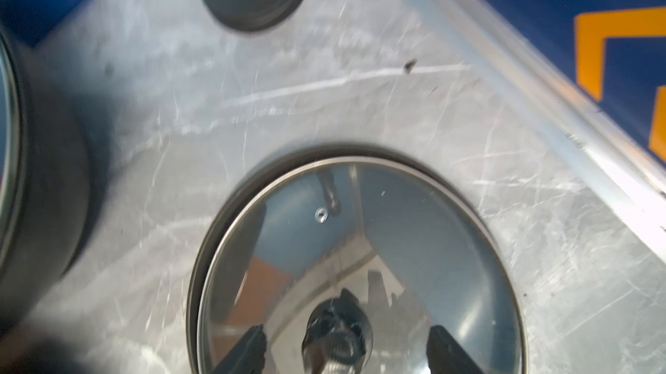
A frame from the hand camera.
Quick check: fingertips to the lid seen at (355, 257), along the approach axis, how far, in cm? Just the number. 10.3
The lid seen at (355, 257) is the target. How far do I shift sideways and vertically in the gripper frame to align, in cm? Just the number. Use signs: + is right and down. (0.6, 4.4)
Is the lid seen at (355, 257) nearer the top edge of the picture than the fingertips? yes
